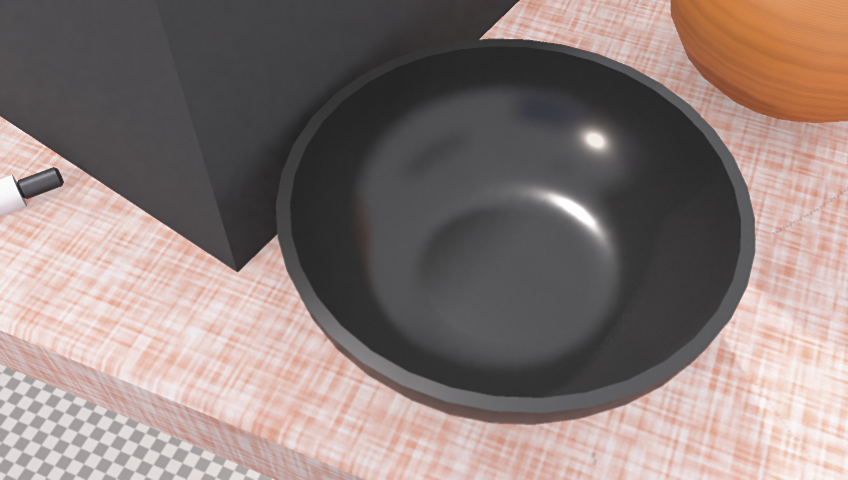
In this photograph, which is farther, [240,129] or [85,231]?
[85,231]

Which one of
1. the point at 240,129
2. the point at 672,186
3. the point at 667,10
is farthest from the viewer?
the point at 667,10

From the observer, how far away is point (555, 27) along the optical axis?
0.28 m

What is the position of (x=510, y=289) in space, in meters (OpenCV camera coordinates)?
(0.021, 0.012, 0.214)

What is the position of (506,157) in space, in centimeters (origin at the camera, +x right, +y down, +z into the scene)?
(2.2, -2.2, 23.4)

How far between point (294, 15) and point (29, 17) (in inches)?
2.32

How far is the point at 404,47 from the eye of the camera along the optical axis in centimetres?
23.7

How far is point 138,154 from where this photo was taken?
20.9 cm

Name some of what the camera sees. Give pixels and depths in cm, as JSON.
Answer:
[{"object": "plug", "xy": [27, 189], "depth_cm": 23.0}]

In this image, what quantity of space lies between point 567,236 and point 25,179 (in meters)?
0.14

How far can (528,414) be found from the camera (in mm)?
163

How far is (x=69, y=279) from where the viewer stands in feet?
0.72

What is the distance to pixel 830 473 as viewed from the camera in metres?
0.19

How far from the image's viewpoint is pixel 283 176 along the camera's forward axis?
0.20 meters

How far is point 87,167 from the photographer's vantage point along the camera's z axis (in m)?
0.24

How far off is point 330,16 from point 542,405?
0.329ft

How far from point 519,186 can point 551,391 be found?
0.06 m

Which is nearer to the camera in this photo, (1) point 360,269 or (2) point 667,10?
(1) point 360,269
